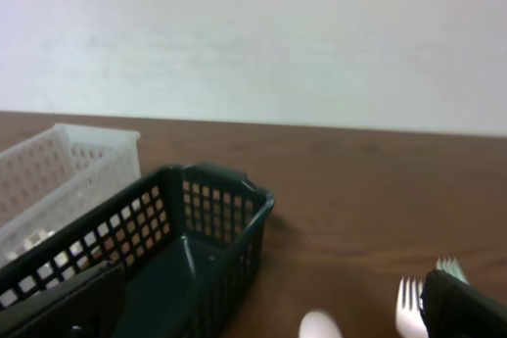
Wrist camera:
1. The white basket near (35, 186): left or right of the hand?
For the white basket near (35, 186), it's left.
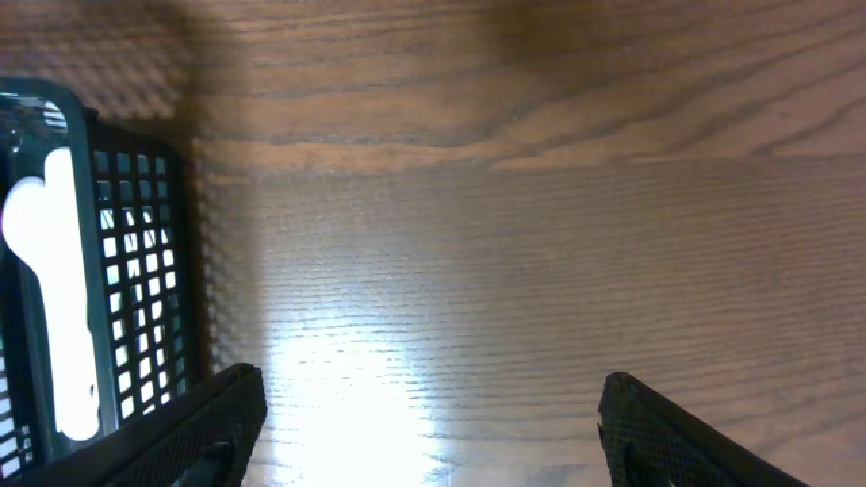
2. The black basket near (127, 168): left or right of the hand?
For the black basket near (127, 168), it's left.
